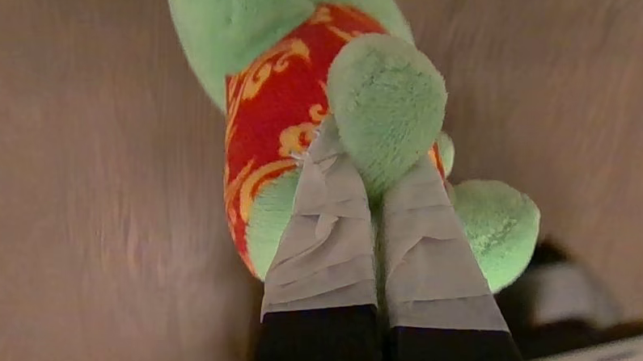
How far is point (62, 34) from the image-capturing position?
23.69 inches

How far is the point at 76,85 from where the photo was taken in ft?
2.045

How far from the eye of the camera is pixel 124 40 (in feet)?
2.050

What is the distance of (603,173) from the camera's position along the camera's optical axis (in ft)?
2.997

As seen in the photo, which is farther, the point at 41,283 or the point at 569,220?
the point at 569,220

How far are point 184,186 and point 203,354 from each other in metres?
0.264

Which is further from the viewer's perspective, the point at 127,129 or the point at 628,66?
the point at 628,66

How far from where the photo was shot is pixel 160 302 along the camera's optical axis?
0.745 m

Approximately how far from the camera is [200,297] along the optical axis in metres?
0.762

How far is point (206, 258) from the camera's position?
0.746 meters

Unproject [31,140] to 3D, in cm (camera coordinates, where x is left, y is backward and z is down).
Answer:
(34.8, -62.7, -4.8)

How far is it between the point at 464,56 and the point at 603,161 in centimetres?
33.4

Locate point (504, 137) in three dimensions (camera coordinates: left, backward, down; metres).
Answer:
(-0.291, -0.842, -0.069)

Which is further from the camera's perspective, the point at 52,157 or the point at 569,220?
the point at 569,220

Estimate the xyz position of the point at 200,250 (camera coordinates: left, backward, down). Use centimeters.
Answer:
(16.9, -73.9, 9.8)

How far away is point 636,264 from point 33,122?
987 millimetres

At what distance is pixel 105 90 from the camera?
63.5 cm

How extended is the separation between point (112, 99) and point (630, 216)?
869 mm

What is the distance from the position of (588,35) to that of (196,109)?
0.626m

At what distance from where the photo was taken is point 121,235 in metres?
0.697

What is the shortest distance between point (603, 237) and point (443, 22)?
1.599 ft
